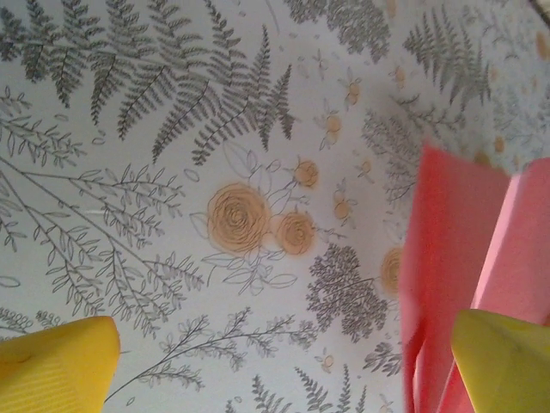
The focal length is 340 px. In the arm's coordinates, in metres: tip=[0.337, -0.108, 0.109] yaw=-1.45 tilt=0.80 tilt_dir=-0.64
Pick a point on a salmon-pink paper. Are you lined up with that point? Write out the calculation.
Salmon-pink paper: at (443, 280)
Where the gripper would land if lowered straight down: (177, 290)
Offset right in the image ≈ 0.215 m
Offset up in the image ≈ -0.011 m, after correcting for the viewing angle (in raw pixels, the point is above the landing spot)
Image right, in the arm's axes = (cos(yaw), sin(yaw)) = (cos(-1.45), sin(-1.45)) = (0.121, -0.993)
Image up, in the arm's axes = (-sin(yaw), cos(yaw)) = (0.993, 0.121)
Move = offset right * image right + offset up * image up = 0.215 * (0.121, -0.993) + (-0.011) * (0.993, 0.121) = (0.015, -0.215) m
New position = tip + move = (0.337, -0.108) + (0.015, -0.215) = (0.352, -0.323) m
Length of the move = sqrt(0.015^2 + (-0.215)^2) = 0.216 m
Lined up (within 0.02 m)? 0.216 >= 0.02, so no
